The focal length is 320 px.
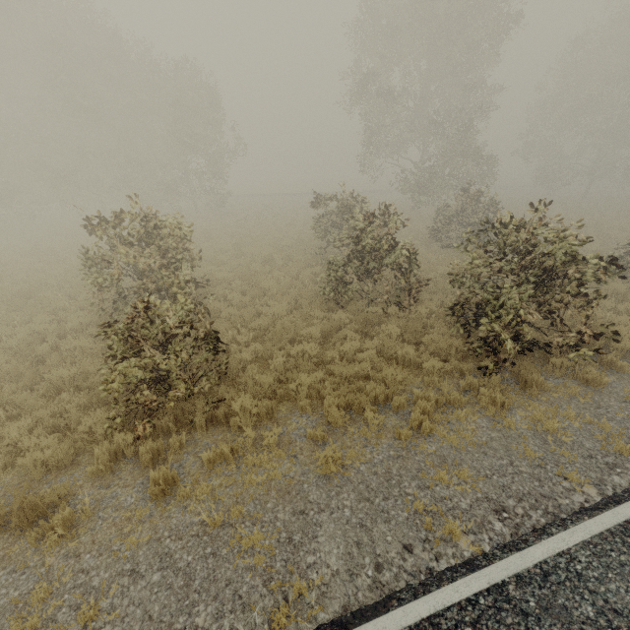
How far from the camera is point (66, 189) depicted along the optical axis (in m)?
25.1

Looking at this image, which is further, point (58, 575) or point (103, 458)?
point (103, 458)

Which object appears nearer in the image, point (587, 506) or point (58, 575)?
point (58, 575)

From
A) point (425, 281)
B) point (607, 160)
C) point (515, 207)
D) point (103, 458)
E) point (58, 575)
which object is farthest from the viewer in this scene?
point (607, 160)

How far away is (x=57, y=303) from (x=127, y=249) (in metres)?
4.88

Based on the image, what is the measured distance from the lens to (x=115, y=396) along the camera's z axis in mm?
5270

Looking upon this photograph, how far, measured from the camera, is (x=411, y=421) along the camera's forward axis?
6066 millimetres

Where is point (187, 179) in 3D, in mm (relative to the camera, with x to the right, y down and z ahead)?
(-11249, -11944, 27797)

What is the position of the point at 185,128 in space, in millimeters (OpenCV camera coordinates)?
(-10588, -15258, 25766)

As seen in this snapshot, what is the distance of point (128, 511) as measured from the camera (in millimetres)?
4684

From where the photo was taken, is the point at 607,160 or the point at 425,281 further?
the point at 607,160

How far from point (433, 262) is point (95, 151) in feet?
85.9

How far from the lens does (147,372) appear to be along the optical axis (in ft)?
19.2

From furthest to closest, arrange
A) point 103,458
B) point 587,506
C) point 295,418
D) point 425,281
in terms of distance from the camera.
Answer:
point 425,281, point 295,418, point 103,458, point 587,506

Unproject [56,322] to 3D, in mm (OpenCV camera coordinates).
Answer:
(-8466, 242, 10320)

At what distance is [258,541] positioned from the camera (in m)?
4.28

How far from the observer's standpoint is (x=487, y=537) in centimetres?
424

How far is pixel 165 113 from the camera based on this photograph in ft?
85.6

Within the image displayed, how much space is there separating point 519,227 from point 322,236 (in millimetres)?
8698
